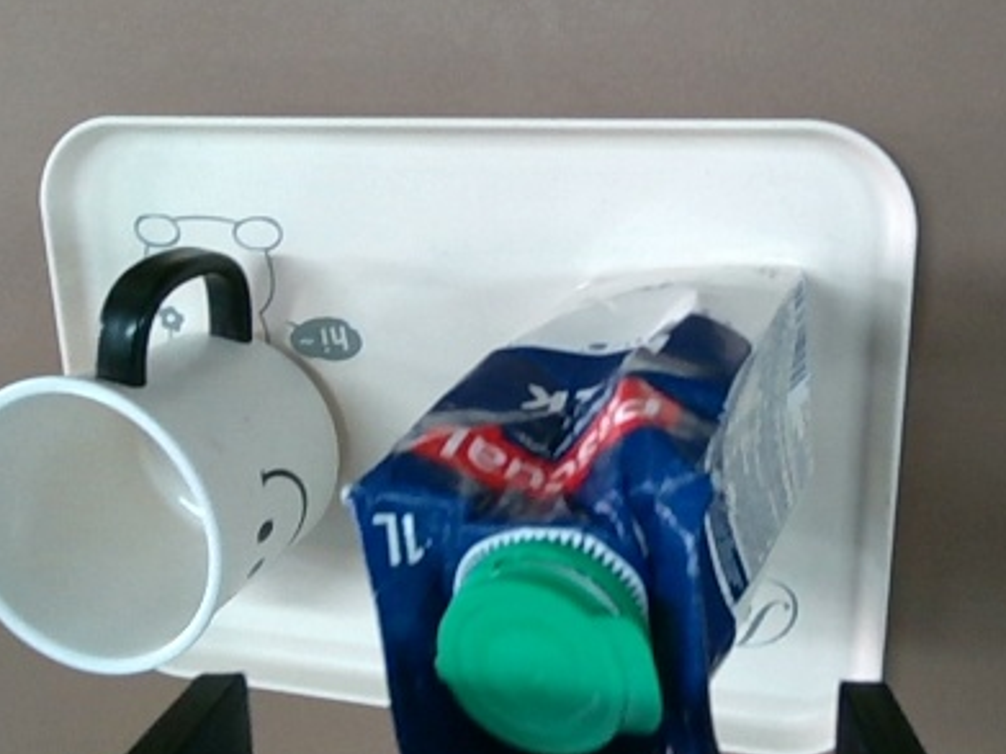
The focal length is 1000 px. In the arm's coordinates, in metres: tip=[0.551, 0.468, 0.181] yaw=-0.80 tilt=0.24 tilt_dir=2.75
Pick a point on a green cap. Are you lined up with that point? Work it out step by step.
Green cap: pixel (541, 642)
Spot straight below the gripper: (553, 706)
Gap right in the image ≈ 0.005 m
Gap up in the image ≈ 0.023 m
Image right, in the arm's axes = (cos(yaw), sin(yaw)) = (cos(-0.80), sin(-0.80)) = (0.697, -0.717)
Image up, in the arm's axes = (-sin(yaw), cos(yaw)) = (0.717, 0.697)
Move = gap right * image right + gap up * image up = 0.005 * (0.697, -0.717) + 0.023 * (0.717, 0.697) = (0.020, 0.012) m
New position = tip + move = (0.551, 0.468) + (0.020, 0.012) = (0.571, 0.480) m
Length of the move = sqrt(0.020^2 + 0.012^2) = 0.023 m
Lined up (within 0.02 m)? 0.023 >= 0.02, so no
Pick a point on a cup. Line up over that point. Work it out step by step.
Cup: pixel (117, 500)
Spot straight below the gripper: (553, 706)
Gap right in the image ≈ -0.203 m
Gap up in the image ≈ -0.034 m, ignoring height (the point only appears above the landing spot because of the viewpoint)
Image right, in the arm's axes = (cos(yaw), sin(yaw)) = (cos(-0.80), sin(-0.80)) = (0.697, -0.717)
Image up, in the arm's axes = (-sin(yaw), cos(yaw)) = (0.717, 0.697)
Move = gap right * image right + gap up * image up = -0.203 * (0.697, -0.717) + (-0.034) * (0.717, 0.697) = (-0.166, 0.122) m
New position = tip + move = (0.551, 0.468) + (-0.166, 0.122) = (0.385, 0.590) m
Length of the move = sqrt((-0.166)^2 + 0.122^2) = 0.206 m
Lined up already (within 0.02 m)? 0.206 >= 0.02, so no
